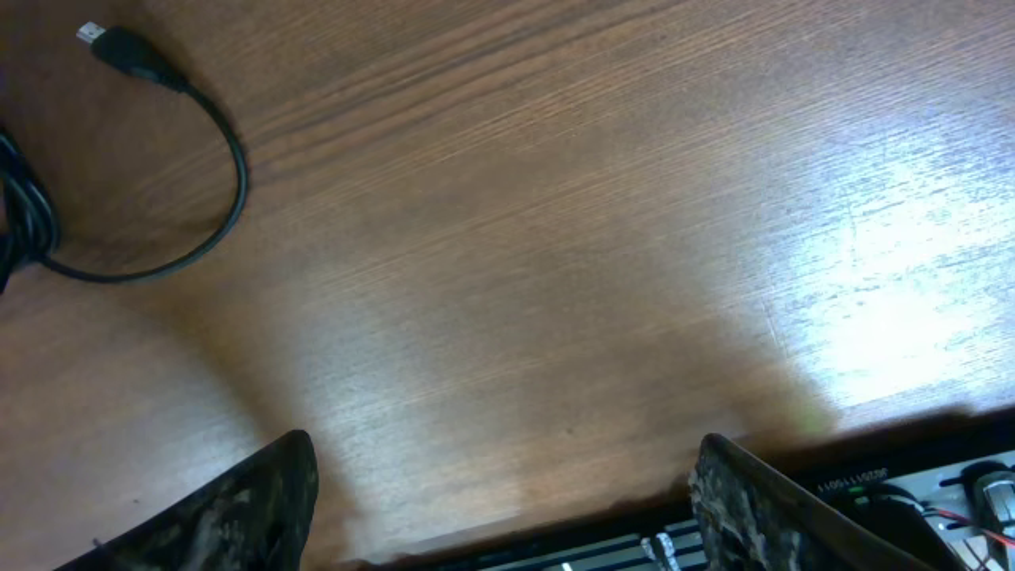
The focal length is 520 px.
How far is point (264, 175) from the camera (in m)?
0.309
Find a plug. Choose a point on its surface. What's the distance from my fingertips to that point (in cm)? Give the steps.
Where the fingertips would meet: at (502, 472), depth ~ 9.5 cm
Plug: at (121, 48), depth ~ 27.8 cm
Forward = object depth - fingertip depth = 27.8 - 9.5 = 18.3 cm
Right of the fingertips ~ -20.8 cm
Down from the fingertips ~ -16.3 cm
Distance = sqrt(forward**2 + right**2 + down**2) = sqrt(18.3**2 + (-20.8)**2 + (-16.3)**2) = 32.1 cm
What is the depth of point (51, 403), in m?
0.395
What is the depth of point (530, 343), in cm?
34.3
